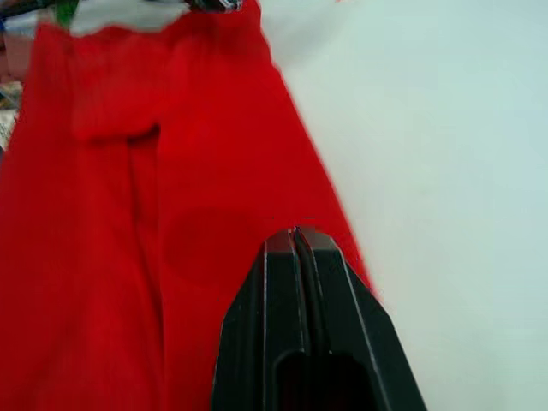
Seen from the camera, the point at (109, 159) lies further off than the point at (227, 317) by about 95 millimetres.
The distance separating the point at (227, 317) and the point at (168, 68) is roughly 177 millimetres.
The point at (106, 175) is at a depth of 150 millimetres.
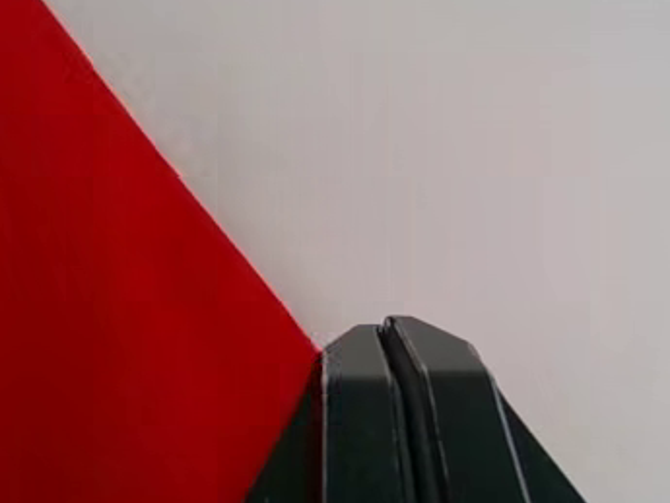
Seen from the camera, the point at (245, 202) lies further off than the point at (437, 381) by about 77 millimetres.
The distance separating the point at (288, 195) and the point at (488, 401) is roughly 89 millimetres.
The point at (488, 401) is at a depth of 69 millimetres.
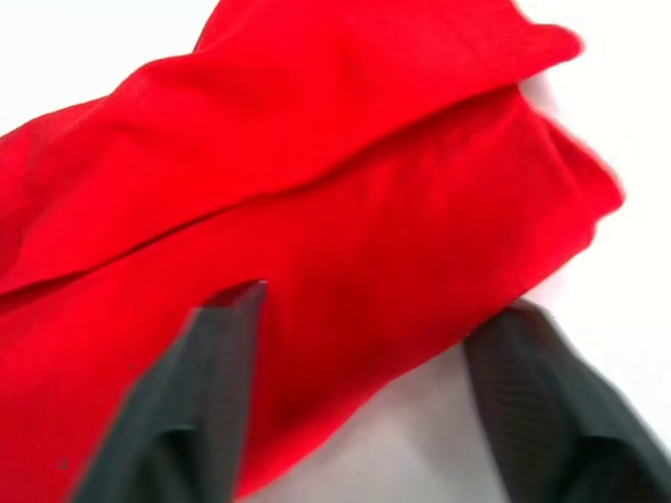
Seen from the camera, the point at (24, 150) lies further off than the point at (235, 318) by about 60 millimetres.
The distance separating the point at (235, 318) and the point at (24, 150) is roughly 114 millimetres.
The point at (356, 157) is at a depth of 102 millimetres.
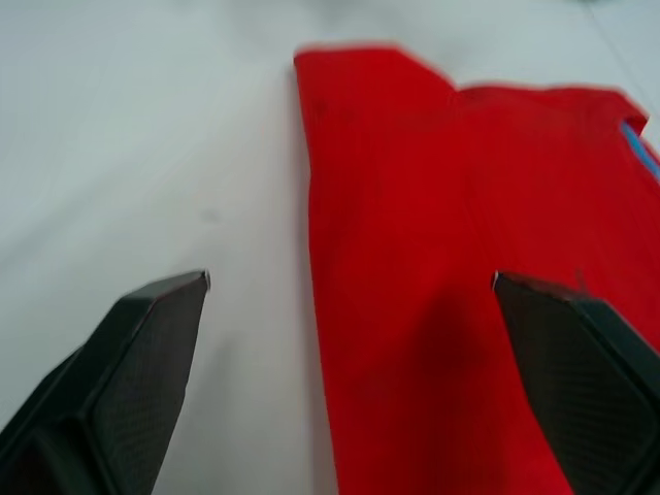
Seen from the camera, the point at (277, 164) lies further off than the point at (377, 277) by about 34 millimetres.
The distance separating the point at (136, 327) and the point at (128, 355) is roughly 5 millimetres.
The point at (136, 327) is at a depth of 66 millimetres.
